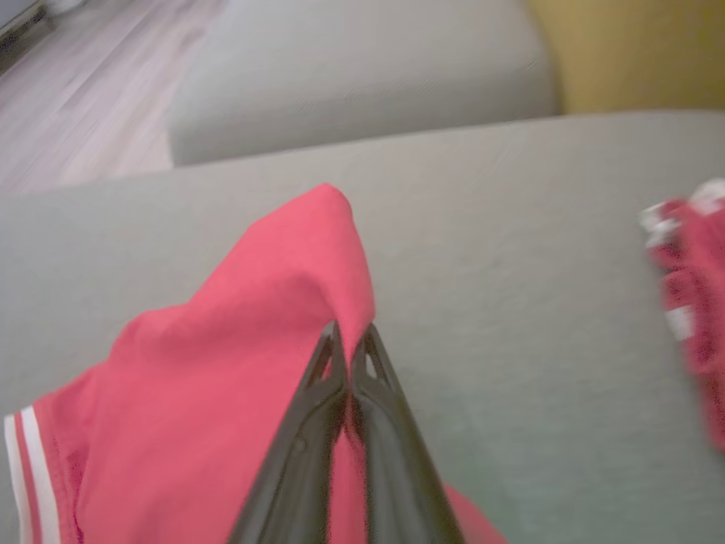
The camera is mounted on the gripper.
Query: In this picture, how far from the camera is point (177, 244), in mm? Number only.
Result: 284
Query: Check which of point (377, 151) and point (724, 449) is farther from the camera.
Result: point (377, 151)
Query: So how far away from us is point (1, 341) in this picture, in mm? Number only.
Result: 250
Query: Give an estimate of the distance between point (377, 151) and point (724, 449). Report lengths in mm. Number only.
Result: 292
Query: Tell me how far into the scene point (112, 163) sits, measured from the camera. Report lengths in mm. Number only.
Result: 1173
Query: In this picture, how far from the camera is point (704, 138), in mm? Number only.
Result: 297
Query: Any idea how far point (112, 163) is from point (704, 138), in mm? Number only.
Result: 1403
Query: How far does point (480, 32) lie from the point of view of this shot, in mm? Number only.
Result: 516
